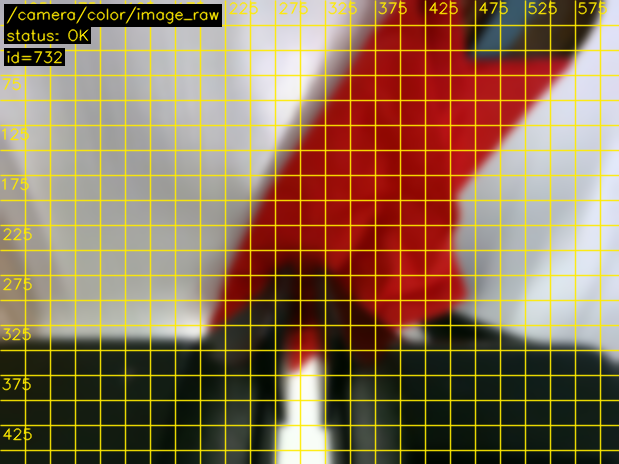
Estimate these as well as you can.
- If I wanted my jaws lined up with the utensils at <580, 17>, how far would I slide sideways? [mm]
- right by 109 millimeters
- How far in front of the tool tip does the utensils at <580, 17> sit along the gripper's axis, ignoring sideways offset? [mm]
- 75 millimeters
